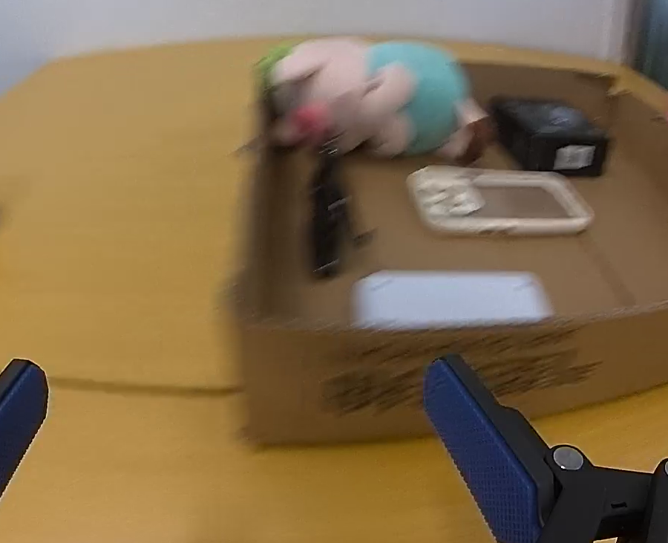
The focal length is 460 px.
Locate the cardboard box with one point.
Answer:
(396, 381)

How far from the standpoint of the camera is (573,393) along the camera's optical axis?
0.682 ft

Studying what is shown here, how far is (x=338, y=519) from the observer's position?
0.179 m

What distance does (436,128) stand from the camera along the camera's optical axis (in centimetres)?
38.7

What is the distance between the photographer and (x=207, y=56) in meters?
0.769

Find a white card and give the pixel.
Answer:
(452, 297)

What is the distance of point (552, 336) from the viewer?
173 mm

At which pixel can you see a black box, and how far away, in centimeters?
[548,134], 39.2 centimeters

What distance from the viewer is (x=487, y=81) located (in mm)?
450

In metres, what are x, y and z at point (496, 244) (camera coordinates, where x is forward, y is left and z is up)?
(0.328, -0.123, 0.017)

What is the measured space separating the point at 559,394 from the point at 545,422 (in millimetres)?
23

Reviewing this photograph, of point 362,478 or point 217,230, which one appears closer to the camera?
point 362,478

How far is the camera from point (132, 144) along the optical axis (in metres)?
0.449

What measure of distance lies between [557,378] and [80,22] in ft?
3.658

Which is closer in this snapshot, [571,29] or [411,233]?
[411,233]

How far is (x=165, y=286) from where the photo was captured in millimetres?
280

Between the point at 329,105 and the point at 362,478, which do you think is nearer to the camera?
the point at 362,478

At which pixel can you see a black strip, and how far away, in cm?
[329, 217], 29.6 cm

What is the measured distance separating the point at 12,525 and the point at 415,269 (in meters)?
0.275

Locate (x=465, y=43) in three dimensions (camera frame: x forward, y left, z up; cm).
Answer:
(95.1, -33.2, 51.5)

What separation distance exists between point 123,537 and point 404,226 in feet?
0.887

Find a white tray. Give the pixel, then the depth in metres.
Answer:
[500,198], 0.372 metres
